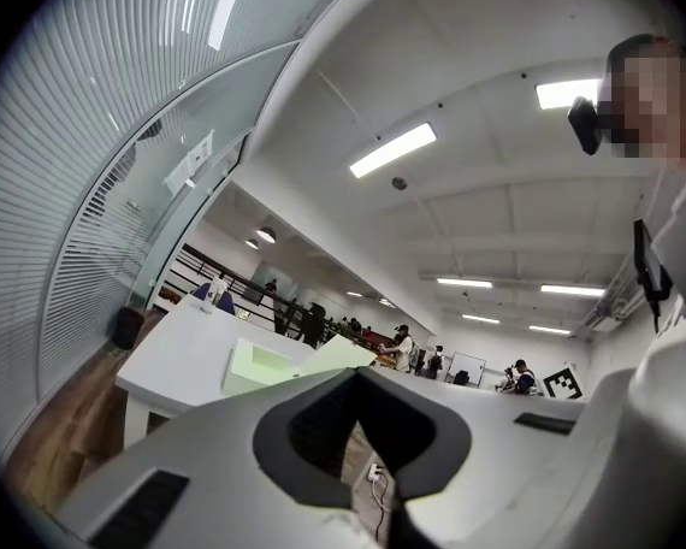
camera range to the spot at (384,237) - 170 in
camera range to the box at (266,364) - 25 in
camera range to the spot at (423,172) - 100 in
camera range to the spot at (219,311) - 40 in
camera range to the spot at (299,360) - 36 in
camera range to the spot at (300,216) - 117 in
